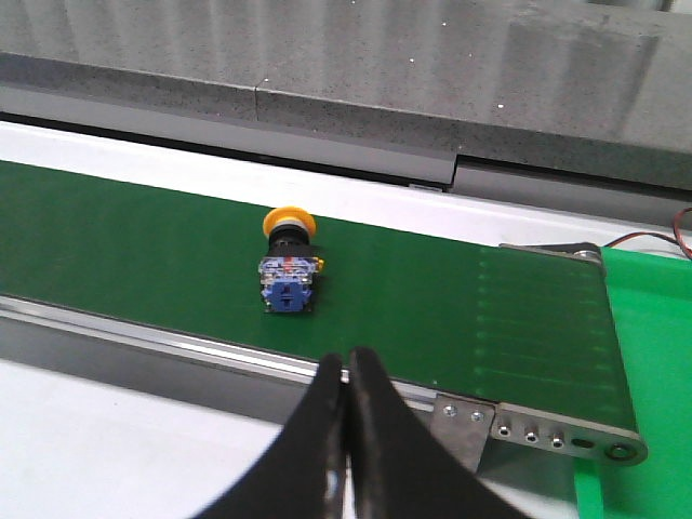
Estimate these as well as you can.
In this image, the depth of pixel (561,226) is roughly 574 millimetres.
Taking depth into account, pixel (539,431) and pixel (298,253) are 180 millimetres apart.
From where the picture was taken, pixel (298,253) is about 356 millimetres away.
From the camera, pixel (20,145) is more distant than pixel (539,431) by 354 millimetres.
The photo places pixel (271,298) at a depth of 343 millimetres.
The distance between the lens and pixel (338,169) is 640 millimetres.
